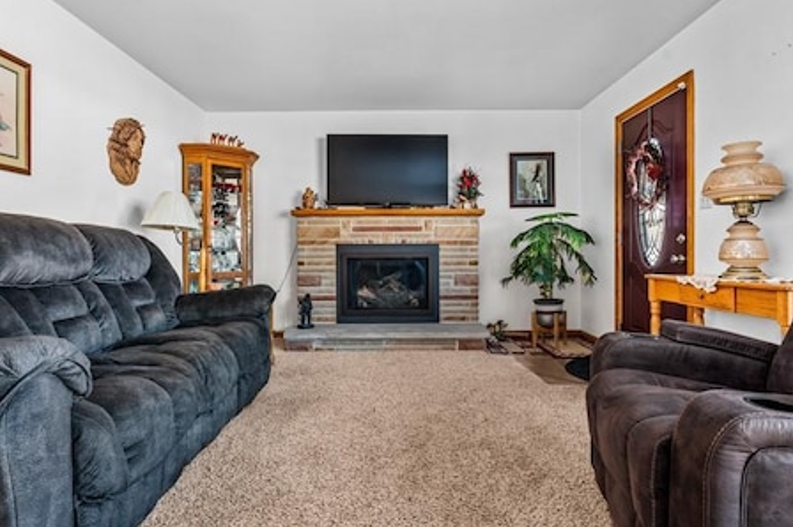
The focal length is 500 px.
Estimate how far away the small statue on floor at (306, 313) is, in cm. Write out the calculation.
Endpoints: (305, 293), (305, 329)
Real size: about 36.4 cm
Size in the image = 329 - 293 = 36 px
Depth = focal length * real size / size in the image = 500 * 36.4 / 36 = 505.6 cm
